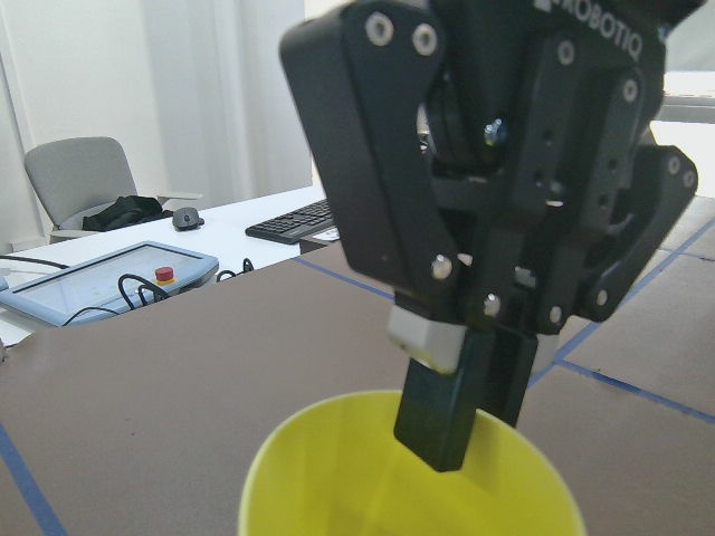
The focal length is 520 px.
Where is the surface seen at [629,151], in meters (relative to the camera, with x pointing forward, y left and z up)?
(0.141, -0.074, 0.032)

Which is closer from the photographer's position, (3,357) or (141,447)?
(141,447)

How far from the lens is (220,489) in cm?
35.0

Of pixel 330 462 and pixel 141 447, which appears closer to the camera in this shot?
pixel 330 462

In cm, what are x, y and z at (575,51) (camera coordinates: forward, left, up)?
(11.8, -5.0, 5.0)

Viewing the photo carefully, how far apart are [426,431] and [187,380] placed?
0.379m

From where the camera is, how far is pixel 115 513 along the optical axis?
332 millimetres

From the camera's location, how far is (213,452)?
38.4cm

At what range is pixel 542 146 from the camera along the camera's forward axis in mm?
121

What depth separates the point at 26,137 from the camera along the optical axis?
2.031 metres

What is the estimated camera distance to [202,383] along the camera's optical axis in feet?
1.529

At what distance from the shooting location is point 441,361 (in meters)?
0.131

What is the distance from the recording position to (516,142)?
118mm

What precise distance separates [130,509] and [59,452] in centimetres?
9.1

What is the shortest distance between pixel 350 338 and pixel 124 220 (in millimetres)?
1467

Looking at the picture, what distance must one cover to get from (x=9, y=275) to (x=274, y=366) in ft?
2.304

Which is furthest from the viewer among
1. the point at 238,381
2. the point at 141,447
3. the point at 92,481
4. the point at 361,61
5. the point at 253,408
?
the point at 238,381

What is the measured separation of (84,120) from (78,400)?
2.078 m

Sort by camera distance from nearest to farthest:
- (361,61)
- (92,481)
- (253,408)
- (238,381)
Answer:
(361,61)
(92,481)
(253,408)
(238,381)

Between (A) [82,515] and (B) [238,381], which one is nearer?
(A) [82,515]

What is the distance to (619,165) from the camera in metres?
0.140

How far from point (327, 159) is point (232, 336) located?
454 millimetres

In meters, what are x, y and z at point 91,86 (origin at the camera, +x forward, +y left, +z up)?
(2.154, 1.109, 0.765)
